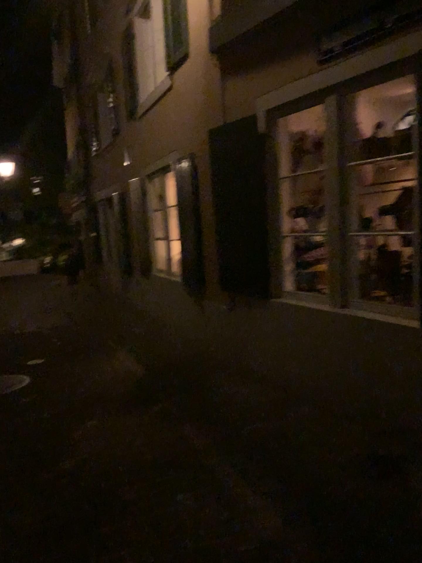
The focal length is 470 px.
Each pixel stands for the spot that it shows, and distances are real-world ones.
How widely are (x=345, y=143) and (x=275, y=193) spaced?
797 millimetres

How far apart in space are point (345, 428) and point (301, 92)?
2392 millimetres

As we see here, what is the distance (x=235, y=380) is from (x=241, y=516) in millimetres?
1932

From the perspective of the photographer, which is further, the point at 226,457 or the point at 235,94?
the point at 235,94

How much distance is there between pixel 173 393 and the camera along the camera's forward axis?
4176 millimetres

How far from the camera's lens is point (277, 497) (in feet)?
8.27

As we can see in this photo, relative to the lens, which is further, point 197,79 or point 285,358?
point 197,79

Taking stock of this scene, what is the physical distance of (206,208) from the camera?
15.4 ft

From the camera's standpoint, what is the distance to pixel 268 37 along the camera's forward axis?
362 centimetres

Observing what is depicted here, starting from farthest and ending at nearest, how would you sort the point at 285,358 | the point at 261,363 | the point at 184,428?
1. the point at 261,363
2. the point at 285,358
3. the point at 184,428

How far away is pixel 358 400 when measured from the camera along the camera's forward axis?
322 cm

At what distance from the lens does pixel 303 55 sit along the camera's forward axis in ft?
10.9

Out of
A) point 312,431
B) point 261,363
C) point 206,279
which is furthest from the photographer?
point 206,279

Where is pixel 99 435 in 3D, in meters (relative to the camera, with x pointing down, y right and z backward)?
(1.19, -0.83, -3.48)

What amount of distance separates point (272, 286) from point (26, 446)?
89.8 inches

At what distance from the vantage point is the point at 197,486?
8.85 ft

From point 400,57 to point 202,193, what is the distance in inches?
94.8

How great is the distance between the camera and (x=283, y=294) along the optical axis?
3963 mm

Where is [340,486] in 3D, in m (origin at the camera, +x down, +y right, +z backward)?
(1.15, 0.71, -2.56)

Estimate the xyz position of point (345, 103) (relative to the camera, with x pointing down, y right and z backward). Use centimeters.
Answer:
(-118, 92, -321)

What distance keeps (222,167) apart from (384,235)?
5.77ft

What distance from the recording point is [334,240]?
3324 millimetres

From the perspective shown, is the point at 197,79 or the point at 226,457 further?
the point at 197,79
